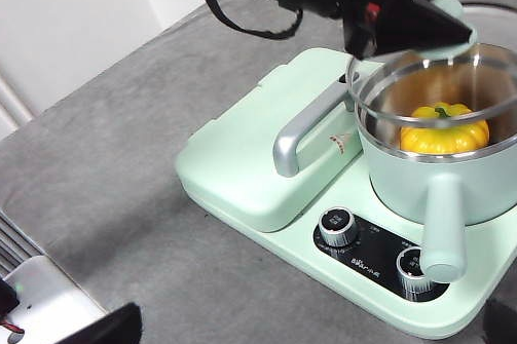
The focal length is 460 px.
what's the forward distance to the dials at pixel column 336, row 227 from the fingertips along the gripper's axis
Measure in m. 0.273 m
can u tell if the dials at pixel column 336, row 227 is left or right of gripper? right
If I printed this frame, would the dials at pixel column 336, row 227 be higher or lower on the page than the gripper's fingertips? higher
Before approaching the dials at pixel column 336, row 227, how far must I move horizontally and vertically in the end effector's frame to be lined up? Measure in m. right 0.022 m, down 0.095 m
